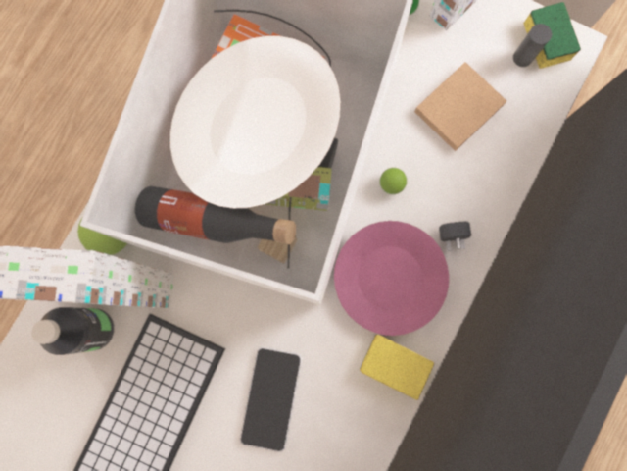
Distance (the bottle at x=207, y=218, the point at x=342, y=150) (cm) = 27.8
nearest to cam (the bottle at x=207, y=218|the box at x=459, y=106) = bottle
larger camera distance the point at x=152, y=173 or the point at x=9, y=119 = point at x=9, y=119
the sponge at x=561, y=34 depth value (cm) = 88.2
